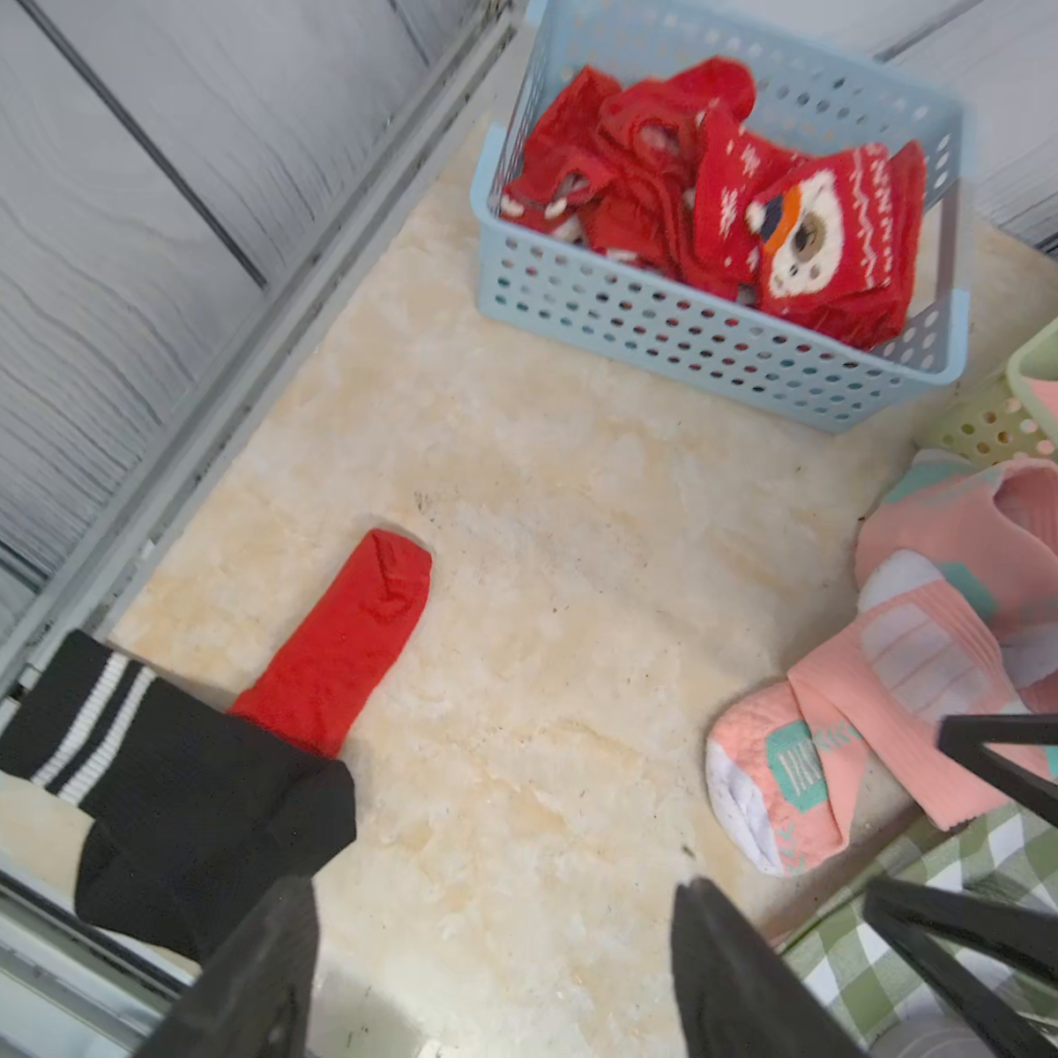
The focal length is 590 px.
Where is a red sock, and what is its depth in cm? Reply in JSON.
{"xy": [342, 642], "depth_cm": 32.6}
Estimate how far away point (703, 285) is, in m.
0.345
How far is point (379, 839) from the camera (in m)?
0.317
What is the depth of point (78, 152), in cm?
27.5
